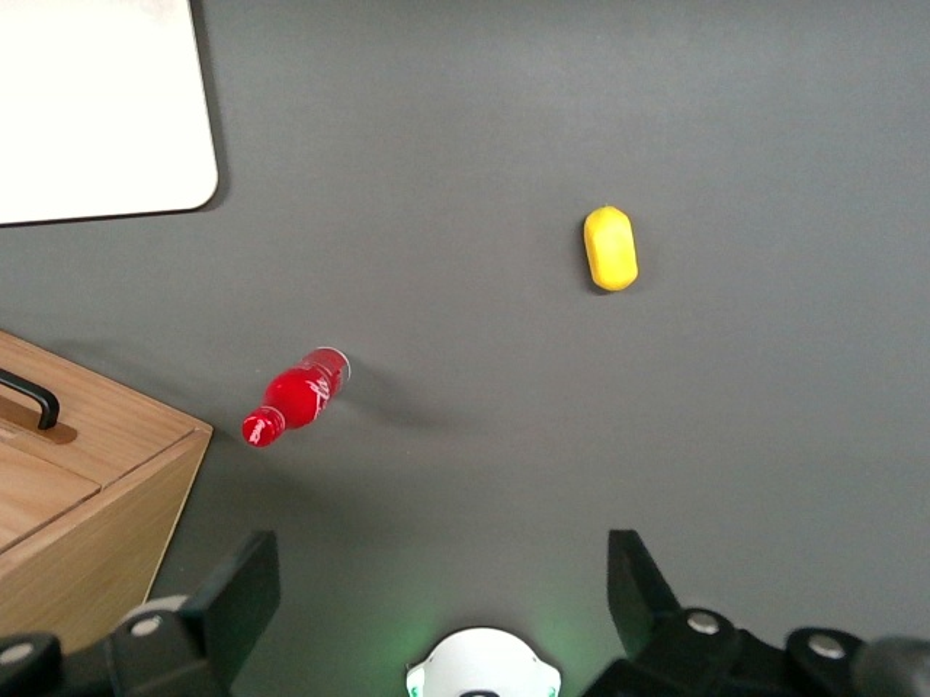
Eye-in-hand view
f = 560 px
1. Viewed from the camera, which direction does the lemon at (611, 247) move if it trades places with the bottle at (298, 397): right or left?
left
2. After rotating the image 180 degrees, would the lemon at (611, 247) be shown lower than the bottle at (298, 397)?
yes
3. Which side, right or left, should the arm veer to avoid clipping the cabinet at (73, 508)?
right
4. To drag the tray at (87, 118) toward the centre of the photo, which way should it be pulled, right or left?
right
5. From the viewpoint of someone facing the lens, which side is the lemon at (611, 247) on when compared to the bottle at (298, 397), left or right?
left
